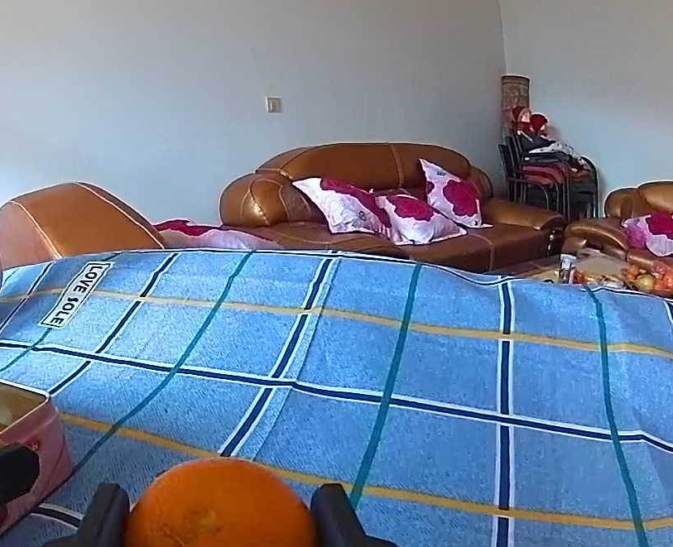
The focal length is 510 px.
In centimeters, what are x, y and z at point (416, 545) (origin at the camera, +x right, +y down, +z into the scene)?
(4.2, 11.9, 20.5)

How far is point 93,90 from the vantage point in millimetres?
2138

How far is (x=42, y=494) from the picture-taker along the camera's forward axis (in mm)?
216

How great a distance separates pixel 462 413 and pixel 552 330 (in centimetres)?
11.1

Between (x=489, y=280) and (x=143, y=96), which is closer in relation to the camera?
(x=489, y=280)

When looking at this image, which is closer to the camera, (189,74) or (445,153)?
(189,74)

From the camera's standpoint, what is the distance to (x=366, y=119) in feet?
10.718

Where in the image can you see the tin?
[38,434]

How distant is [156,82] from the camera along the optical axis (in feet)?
7.670

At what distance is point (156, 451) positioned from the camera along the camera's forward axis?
0.865 ft

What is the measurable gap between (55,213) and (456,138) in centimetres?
329.6

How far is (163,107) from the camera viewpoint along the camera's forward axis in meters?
2.394

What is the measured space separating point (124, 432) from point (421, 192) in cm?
295.7

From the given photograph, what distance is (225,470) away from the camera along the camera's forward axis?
10.4cm

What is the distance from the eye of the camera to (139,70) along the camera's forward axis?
2270mm

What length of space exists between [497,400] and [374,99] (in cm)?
323.1

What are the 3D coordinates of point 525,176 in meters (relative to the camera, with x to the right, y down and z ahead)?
(1.508, -0.794, 3.788)

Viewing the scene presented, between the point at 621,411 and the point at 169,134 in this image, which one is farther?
the point at 169,134
